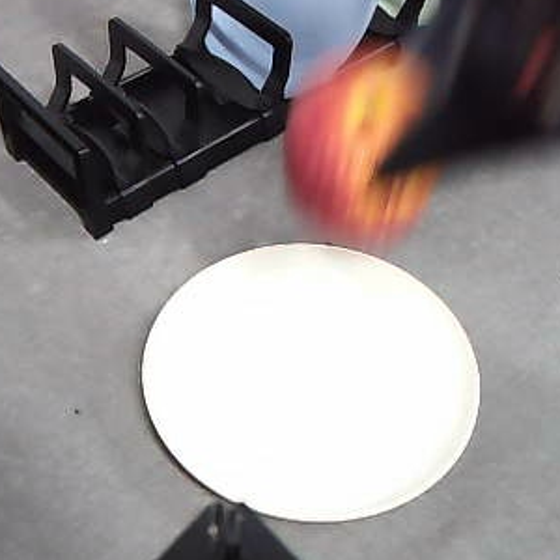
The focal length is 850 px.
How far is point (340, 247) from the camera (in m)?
0.578
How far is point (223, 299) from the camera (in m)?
0.547
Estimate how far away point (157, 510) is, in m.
0.479
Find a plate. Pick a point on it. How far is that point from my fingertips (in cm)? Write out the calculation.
Where the fingertips would meet: pixel (226, 530), depth: about 13.3 cm
Plate: pixel (310, 381), depth: about 51.8 cm
Ahead = object depth - fingertip depth = 51.8 - 13.3 = 38.5 cm
Right of the fingertips: about 5.1 cm
Down from the fingertips: about -1.3 cm
Distance = sqrt(ahead^2 + right^2 + down^2) = sqrt(38.5^2 + 5.1^2 + (-1.3)^2) = 38.9 cm
